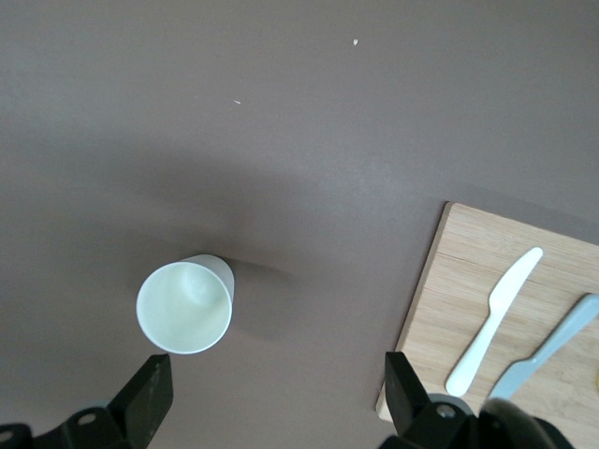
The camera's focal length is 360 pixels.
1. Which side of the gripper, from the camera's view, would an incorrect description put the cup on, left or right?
Right
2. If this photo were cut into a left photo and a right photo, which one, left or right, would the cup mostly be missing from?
Right
